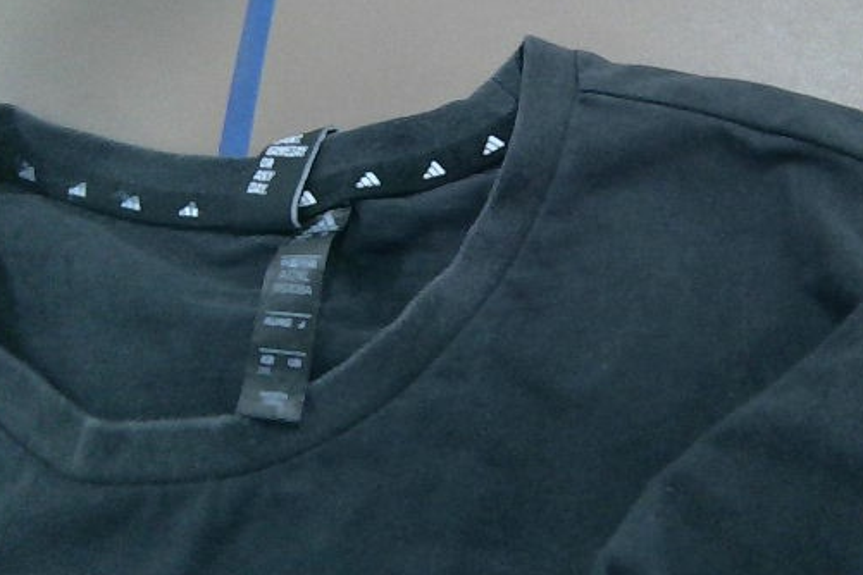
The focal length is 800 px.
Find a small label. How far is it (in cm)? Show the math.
Position in the image: (278, 367)
Edge pixels: (265, 418), (312, 222)
Span in pixels = √((312 - 265)² + (418 - 222)²) = 202 px
Actual span ≈ 5.7 cm
Depth = focal length × actual span / span in pixels = 800 × 5.7 / 202 = 22.6 cm
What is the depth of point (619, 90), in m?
0.225
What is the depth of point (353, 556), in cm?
19.1
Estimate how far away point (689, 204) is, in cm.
21.6
